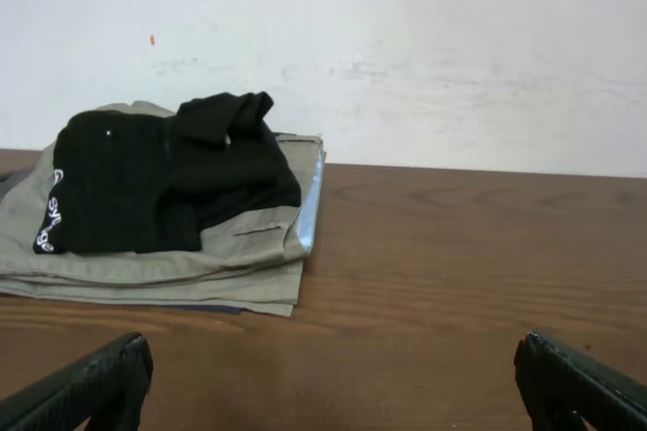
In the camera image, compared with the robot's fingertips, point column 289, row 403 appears lower.
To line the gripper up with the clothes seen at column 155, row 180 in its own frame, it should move 15.6 cm left and 4.7 cm down.
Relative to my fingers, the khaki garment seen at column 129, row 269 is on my left.
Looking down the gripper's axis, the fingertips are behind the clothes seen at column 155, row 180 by 24.3 cm.
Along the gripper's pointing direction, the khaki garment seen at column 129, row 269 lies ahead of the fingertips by 18.9 cm.
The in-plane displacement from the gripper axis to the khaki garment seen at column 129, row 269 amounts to 16.6 cm left and 10.4 cm down.
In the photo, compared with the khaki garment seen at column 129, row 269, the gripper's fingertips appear lower.
